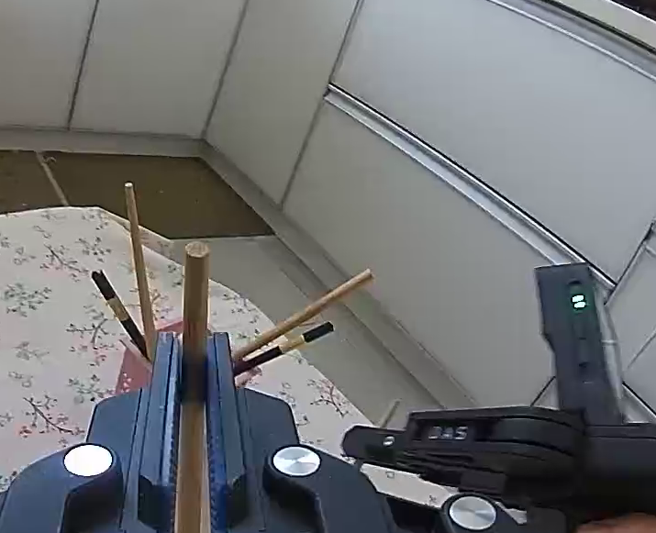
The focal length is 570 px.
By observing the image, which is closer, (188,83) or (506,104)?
(506,104)

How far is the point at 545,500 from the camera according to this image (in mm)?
199

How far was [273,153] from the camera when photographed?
1351 millimetres

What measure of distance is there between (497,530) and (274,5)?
1402 millimetres

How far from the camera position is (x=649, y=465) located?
0.177 m

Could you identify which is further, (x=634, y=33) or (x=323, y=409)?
(x=634, y=33)

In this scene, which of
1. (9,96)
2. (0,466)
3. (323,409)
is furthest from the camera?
(9,96)

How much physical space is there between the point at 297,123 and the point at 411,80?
13.22 inches

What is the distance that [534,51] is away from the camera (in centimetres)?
85.4

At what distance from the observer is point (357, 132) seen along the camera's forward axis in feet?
3.788

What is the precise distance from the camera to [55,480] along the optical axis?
0.227ft

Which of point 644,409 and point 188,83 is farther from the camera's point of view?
point 188,83

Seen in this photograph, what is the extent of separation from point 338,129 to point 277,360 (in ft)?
2.342

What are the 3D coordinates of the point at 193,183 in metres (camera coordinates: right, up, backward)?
(-0.360, 0.224, -1.476)

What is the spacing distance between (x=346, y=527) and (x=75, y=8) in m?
1.314

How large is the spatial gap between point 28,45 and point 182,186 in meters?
0.541

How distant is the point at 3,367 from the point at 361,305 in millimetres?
873

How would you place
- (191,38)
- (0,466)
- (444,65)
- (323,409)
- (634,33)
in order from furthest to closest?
1. (191,38)
2. (444,65)
3. (634,33)
4. (323,409)
5. (0,466)

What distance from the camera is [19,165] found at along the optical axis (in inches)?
46.84

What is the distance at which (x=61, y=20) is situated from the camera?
1.083 meters

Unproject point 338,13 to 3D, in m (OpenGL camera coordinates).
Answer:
(0.040, 0.547, -1.154)

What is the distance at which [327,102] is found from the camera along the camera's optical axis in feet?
3.970

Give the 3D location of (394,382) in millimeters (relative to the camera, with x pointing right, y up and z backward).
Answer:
(139, -229, -1110)
